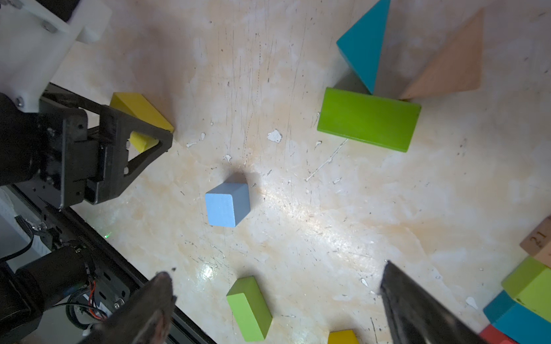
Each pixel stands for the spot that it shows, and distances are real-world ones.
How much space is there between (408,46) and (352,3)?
0.05m

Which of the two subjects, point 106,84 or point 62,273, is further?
point 62,273

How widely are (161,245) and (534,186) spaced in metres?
0.36

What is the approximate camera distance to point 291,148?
0.20 m

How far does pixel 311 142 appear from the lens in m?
0.19

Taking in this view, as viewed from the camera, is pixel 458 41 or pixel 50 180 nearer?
pixel 458 41

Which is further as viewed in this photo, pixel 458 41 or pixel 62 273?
pixel 62 273

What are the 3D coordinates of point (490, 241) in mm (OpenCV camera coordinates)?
(158, 47, 166)

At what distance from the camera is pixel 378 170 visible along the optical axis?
18.1 centimetres

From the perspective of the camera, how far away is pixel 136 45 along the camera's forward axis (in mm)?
235

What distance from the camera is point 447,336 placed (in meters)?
0.06

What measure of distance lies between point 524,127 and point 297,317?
0.24m

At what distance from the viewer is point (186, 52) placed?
0.709 ft

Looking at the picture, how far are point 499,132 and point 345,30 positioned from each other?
0.412 ft

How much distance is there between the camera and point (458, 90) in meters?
0.13

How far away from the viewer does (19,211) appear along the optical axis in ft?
1.30

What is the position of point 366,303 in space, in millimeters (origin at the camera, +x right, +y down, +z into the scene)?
(84, 112, 213)

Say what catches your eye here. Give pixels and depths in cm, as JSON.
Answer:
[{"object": "counter", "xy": [311, 205], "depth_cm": 20.9}]
